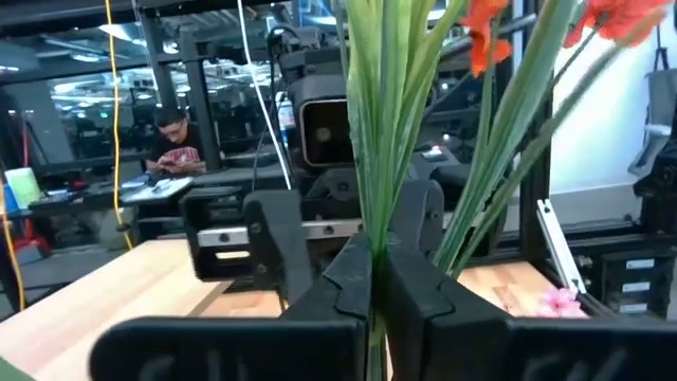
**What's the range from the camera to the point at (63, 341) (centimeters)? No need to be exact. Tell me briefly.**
Seen from the camera, the point at (63, 341) lies at a depth of 28 centimeters.

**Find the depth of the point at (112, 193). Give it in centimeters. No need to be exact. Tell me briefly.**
The camera sees the point at (112, 193) at a depth of 169 centimeters.

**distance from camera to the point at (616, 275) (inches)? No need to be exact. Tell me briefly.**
The distance between the lens and the point at (616, 275) is 23 inches.

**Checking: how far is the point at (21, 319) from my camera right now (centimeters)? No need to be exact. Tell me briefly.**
The range from the camera to the point at (21, 319) is 33 centimeters.

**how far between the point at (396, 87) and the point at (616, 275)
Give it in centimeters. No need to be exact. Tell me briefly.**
From the point at (396, 87) to the point at (616, 275) it is 69 centimeters.

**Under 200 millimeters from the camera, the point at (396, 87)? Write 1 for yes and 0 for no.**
1

